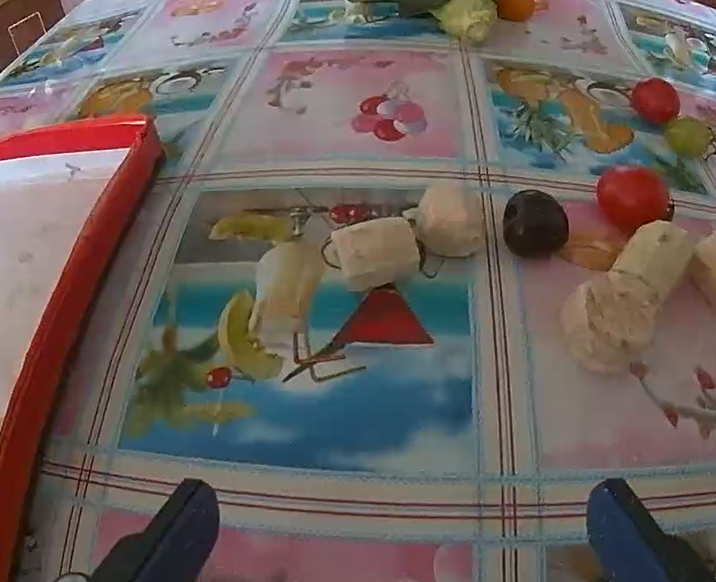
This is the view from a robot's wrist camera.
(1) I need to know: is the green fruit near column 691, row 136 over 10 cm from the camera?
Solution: yes
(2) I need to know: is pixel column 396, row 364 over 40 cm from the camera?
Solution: no
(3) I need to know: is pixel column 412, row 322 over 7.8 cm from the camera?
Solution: yes
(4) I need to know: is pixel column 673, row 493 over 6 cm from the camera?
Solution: yes
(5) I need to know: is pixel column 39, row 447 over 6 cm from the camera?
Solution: yes
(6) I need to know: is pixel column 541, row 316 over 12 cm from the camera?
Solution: yes
